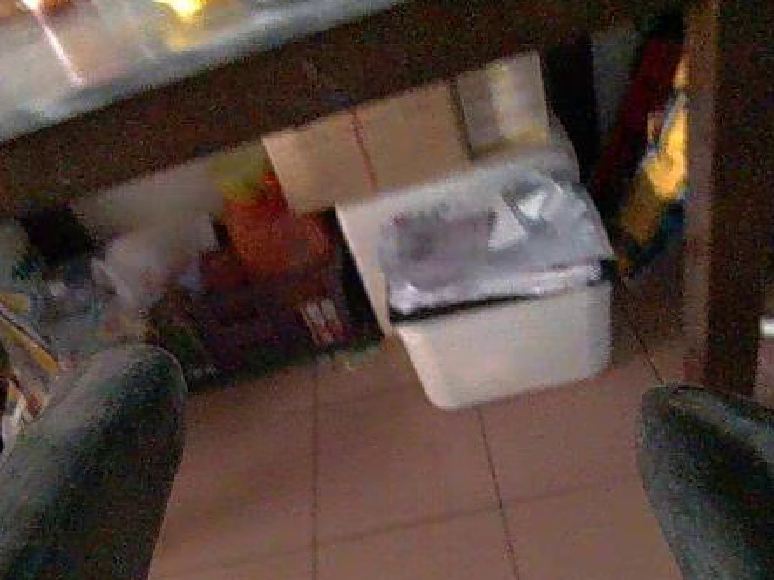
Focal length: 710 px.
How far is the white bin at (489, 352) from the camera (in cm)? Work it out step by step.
Actual span ~ 29.1 cm
Endpoints: (415, 368), (608, 328)
Apparent span = sqrt((608 - 415)**2 + (368 - 328)**2) = 197 px
Depth = focal length * actual span / apparent span = 710 * 29.1 / 197 = 104.9 cm
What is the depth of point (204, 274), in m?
1.281
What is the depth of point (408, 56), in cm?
57.0
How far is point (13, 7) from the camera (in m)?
0.941
